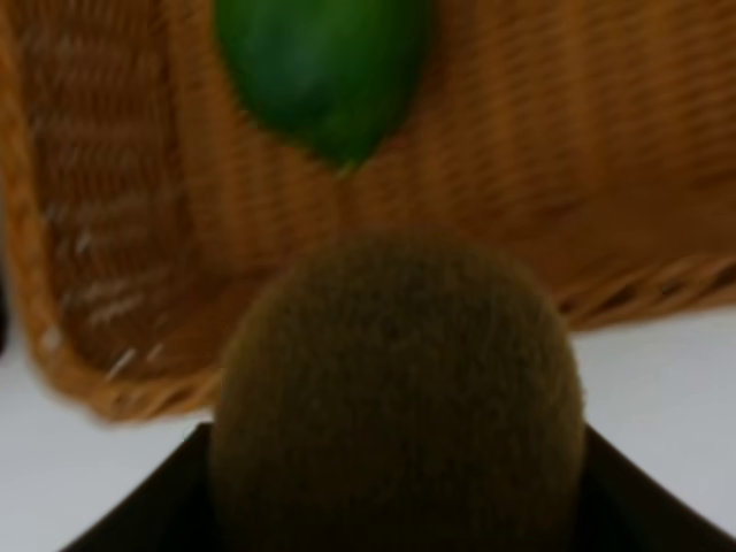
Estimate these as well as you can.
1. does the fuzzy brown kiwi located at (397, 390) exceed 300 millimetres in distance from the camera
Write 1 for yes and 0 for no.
0
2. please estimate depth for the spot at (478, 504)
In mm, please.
107 millimetres
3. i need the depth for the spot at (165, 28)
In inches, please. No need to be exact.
11 inches
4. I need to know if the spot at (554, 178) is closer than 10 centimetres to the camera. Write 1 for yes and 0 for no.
0
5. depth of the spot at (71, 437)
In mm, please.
297 millimetres
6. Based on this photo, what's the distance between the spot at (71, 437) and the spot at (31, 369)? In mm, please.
34 millimetres
